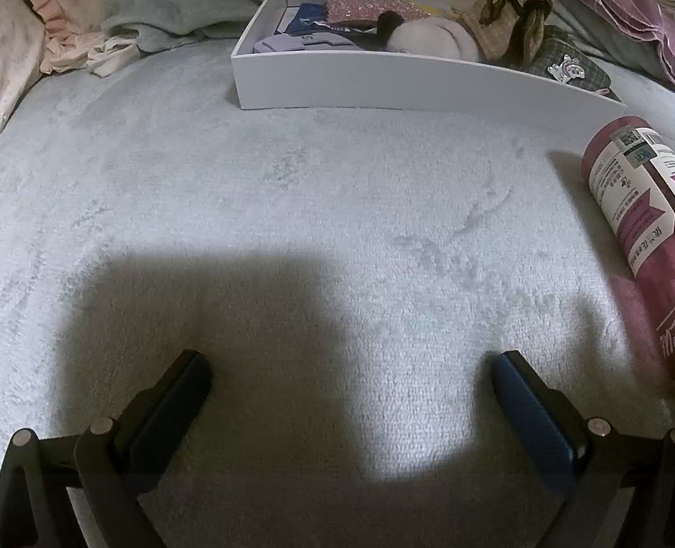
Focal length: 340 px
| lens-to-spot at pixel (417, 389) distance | 9.7 cm. |
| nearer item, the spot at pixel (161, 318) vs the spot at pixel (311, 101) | The spot at pixel (161, 318). |
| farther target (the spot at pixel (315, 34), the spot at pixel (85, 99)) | The spot at pixel (85, 99). |
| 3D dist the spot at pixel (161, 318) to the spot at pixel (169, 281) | 1.6 cm. |
